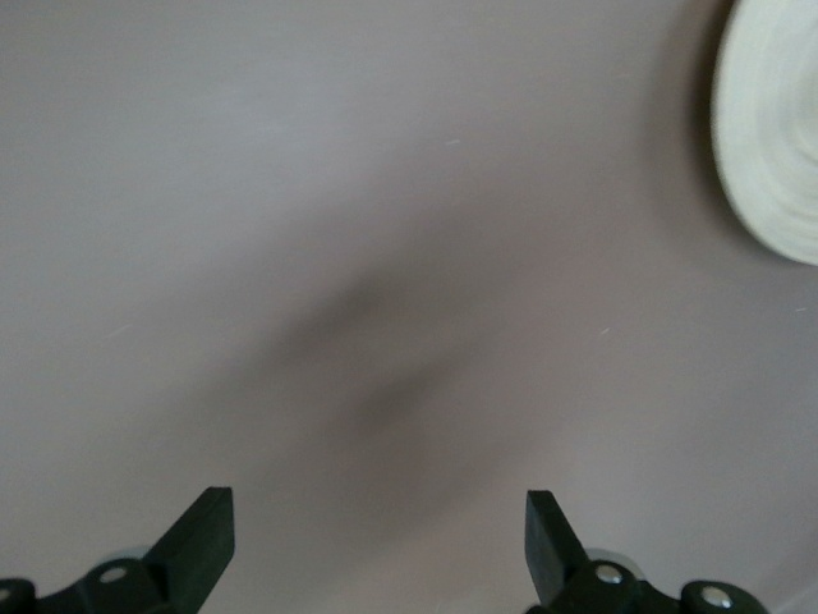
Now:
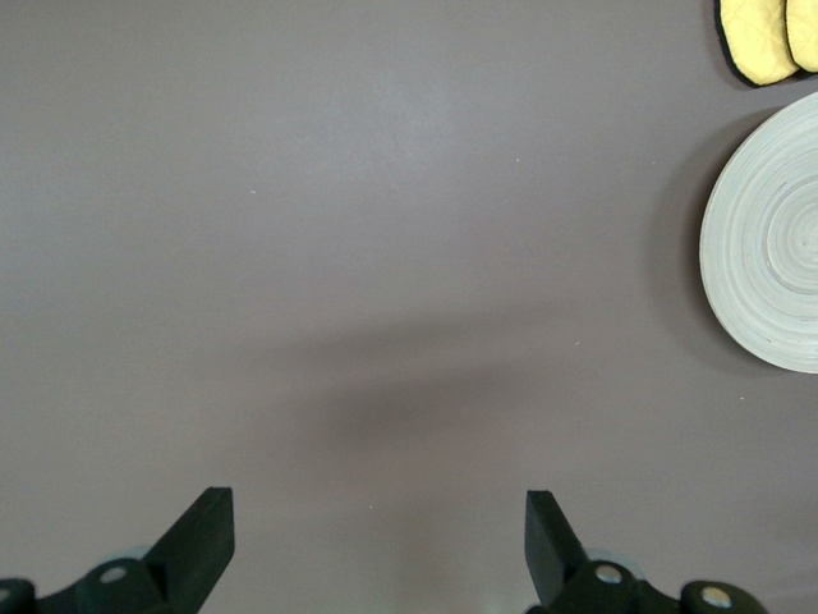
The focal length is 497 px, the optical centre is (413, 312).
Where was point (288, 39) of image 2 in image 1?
[52, 100]
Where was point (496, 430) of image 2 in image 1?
[545, 468]
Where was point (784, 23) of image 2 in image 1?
out of view
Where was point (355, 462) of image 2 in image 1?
[400, 574]
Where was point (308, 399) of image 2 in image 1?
[313, 538]
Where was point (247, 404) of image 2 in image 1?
[241, 577]
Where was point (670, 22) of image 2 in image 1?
out of view
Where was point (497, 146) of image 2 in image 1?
[417, 136]
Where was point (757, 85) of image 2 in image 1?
out of view
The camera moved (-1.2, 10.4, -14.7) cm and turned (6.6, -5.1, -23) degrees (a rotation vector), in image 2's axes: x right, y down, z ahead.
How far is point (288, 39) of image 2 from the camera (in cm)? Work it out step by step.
Match in image 1: (52, 100)
Lens distortion: small
With the camera's turn undone = (52, 100) rotated by (-6.6, 5.1, 23) degrees = (218, 70)
Parallax in x = 218 - 288 = -70 px
Pixels from centre = 218 - 413 = -195 px
Depth = (focal length × move right - pixels from centre × move ahead) / parallax = (497 × (-1.2) - (-195) × (-14.7)) / (-70) = (-596.4 - 2866.5) / (-70) = -3462.9 / (-70) = 49.5 cm
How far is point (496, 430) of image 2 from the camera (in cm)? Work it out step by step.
Match in image 1: (545, 468)
Lens distortion: small
With the camera's turn undone = (545, 468) rotated by (-6.6, 5.1, 23) degrees = (511, 589)
Parallax in y = 589 - 430 = 159 px
Pixels from centre = 589 - 312 = 277 px
Depth = (focal length × move down - pixels from centre × move ahead) / parallax = (497 × 10.4 - 277 × (-14.7)) / 159 = (5168.8 - (-4071.9)) / 159 = 9240.7 / 159 = 58.1 cm
